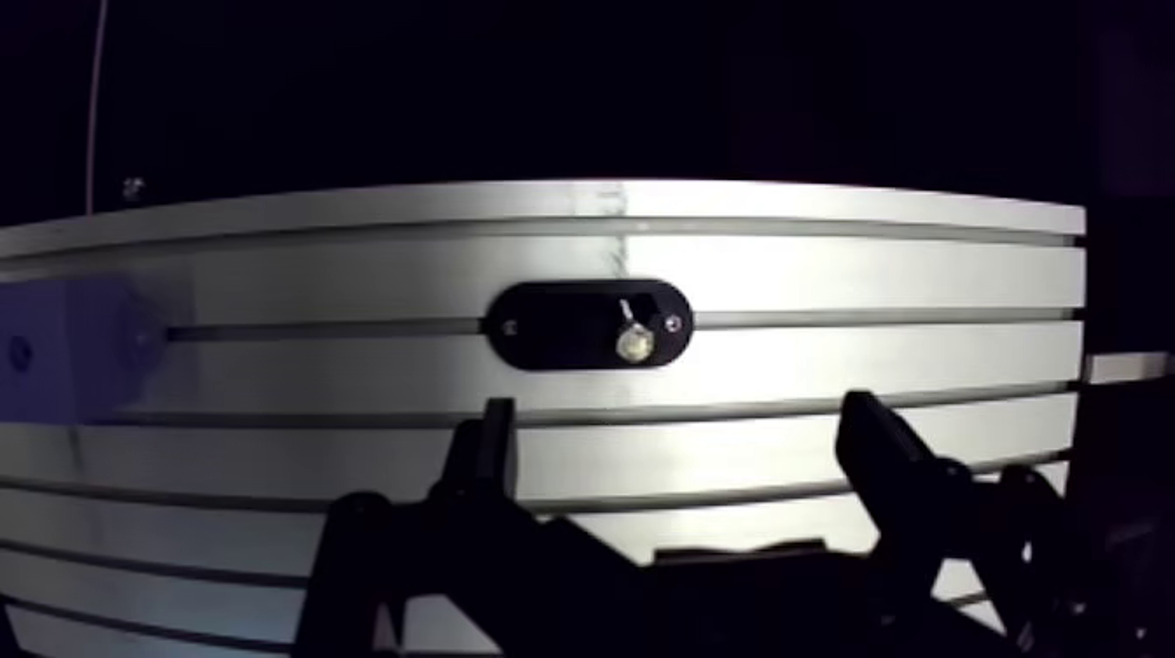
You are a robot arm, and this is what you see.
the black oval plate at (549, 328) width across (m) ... 0.045
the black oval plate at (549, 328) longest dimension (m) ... 0.109
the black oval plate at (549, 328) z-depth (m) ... 0.336
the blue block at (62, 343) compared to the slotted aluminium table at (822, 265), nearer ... blue block
